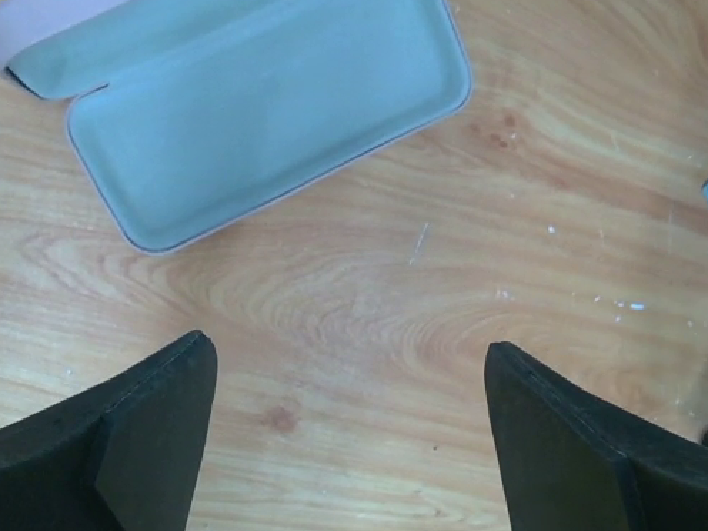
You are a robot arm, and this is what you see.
For this image, determine the depth of the spot at pixel (154, 274). [millimeters] Reply in plain English. I'd say 262 mm.
What's the length of the vector from the spot at pixel (376, 491) to the spot at pixel (438, 501) (millimeters)? Reply in plain English. Roughly 36 mm.
Would you say the spot at pixel (257, 261) sits under 200 mm away from the camera? Reply YES or NO. NO
I'm checking: the spot at pixel (441, 431) further than 700 mm from the camera? Reply YES or NO. NO
Kindly provide the distance between the spot at pixel (441, 431) and the spot at pixel (154, 274). [millimeters] Reply in plain English. They're about 160 mm apart.
Estimate depth: the spot at pixel (306, 410). [millimeters] Reply in plain English. Approximately 289 mm.
Give me the range from the camera to the spot at pixel (597, 316). [millimeters] Reply in plain English. The depth is 325 mm.
